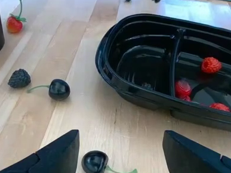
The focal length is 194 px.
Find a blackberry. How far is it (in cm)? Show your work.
Position in the image: (20, 78)
Endpoints: (12, 86), (27, 72)
Apparent span = √((27 - 12)² + (86 - 72)²) = 21 px
Physical span ≈ 2.6 cm
Depth = focal length · physical span / apparent span = 194 · 2.6 / 21 = 24.0 cm
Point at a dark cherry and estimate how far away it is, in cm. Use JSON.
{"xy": [94, 163], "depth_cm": 18.0}
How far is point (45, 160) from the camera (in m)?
0.069
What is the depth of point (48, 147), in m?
0.082
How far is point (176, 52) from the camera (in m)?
0.254
